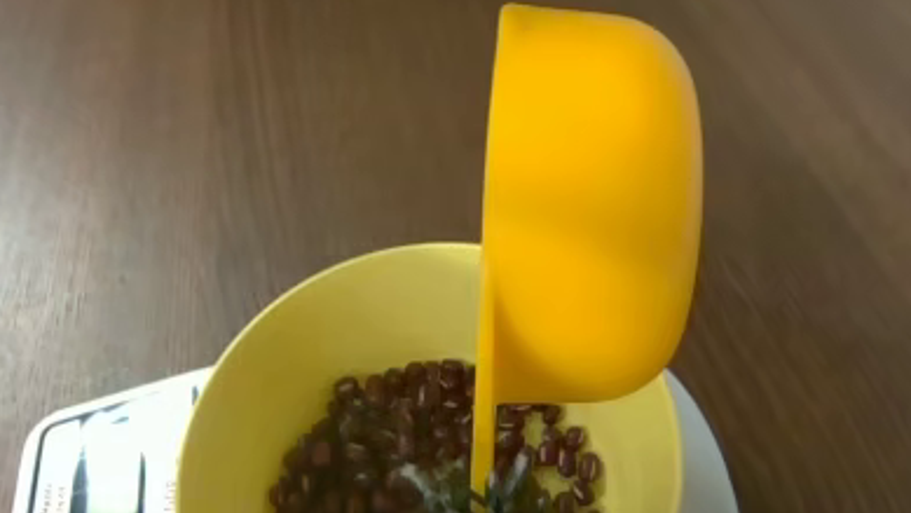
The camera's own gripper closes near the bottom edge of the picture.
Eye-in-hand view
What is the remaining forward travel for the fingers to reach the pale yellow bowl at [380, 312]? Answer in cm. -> 12.3 cm
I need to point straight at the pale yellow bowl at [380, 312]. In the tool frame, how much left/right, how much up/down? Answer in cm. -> left 3.5 cm, then down 4.6 cm
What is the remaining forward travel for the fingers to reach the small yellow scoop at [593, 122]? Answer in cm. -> 2.4 cm
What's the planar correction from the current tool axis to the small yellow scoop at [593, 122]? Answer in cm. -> right 1.3 cm, then up 4.2 cm
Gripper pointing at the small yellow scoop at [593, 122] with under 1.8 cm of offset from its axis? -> nope
